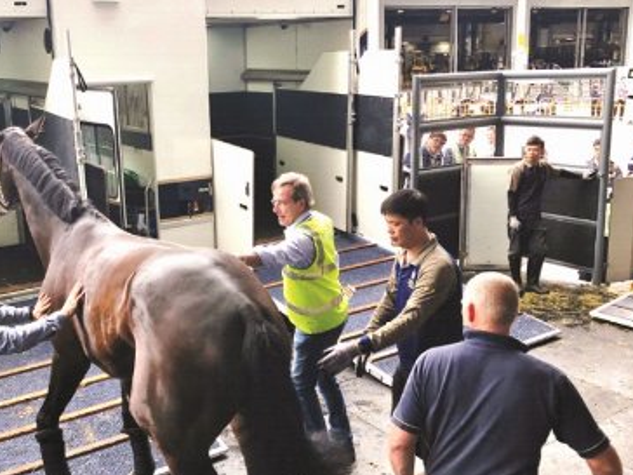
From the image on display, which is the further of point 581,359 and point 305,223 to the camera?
point 581,359

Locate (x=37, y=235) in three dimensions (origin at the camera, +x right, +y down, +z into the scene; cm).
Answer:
(-155, -1, 390)

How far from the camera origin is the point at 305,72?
359 inches

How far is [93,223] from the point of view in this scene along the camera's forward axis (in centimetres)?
369

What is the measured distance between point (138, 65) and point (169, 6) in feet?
2.14

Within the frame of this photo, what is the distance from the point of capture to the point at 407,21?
11.8 metres

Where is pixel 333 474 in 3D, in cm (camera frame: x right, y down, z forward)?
(6, 98, 300)

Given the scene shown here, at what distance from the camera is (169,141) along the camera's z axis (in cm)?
704

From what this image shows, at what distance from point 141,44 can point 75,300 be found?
4.12 metres

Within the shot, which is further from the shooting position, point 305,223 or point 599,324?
point 599,324

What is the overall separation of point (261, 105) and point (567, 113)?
162 inches

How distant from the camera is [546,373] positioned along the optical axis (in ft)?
7.64

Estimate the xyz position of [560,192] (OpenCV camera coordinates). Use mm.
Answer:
(2441, -455, 7525)

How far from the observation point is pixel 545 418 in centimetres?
231

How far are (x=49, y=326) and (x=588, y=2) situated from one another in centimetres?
1295

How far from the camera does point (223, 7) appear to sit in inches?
289

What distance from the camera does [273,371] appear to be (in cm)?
283

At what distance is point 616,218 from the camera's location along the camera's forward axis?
7246 mm

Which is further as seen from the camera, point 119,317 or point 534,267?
point 534,267

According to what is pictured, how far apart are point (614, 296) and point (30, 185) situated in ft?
18.2

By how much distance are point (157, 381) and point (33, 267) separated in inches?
197

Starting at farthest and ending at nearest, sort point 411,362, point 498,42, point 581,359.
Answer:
point 498,42 → point 581,359 → point 411,362

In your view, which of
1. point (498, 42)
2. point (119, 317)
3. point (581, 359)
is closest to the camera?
point (119, 317)
